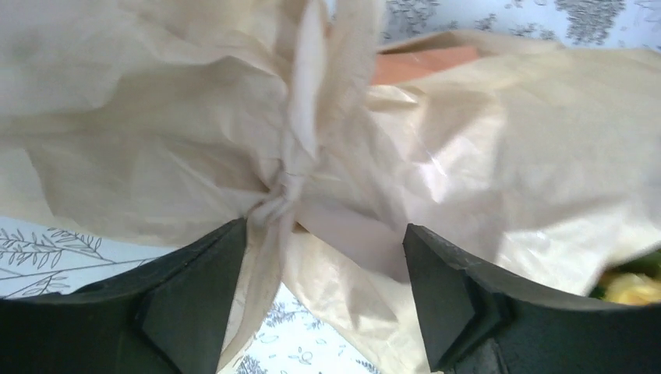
depth of the paper located at (186, 122)
Reply in plain English. Answer: The depth of the paper located at (186, 122) is 15.2 cm.
Relative to where the hand is now, is the paper located at (186, 122) left or right? Reply in plain English. Answer: In the photo, the paper located at (186, 122) is found to the left of the gripper.
